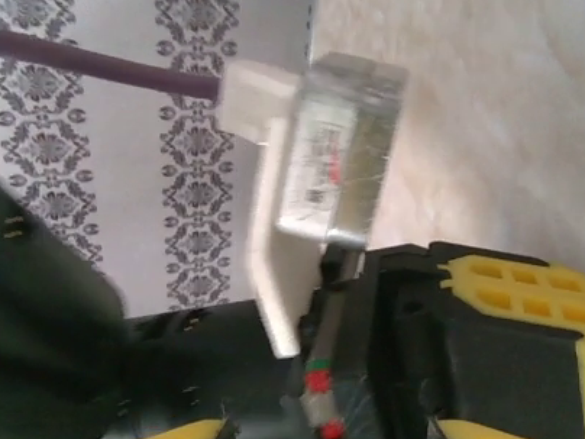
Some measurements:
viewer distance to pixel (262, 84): 15.4 cm
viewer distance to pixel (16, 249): 13.5 cm
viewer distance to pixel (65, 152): 52.6 cm
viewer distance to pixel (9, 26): 46.0 cm
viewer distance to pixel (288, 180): 13.1 cm
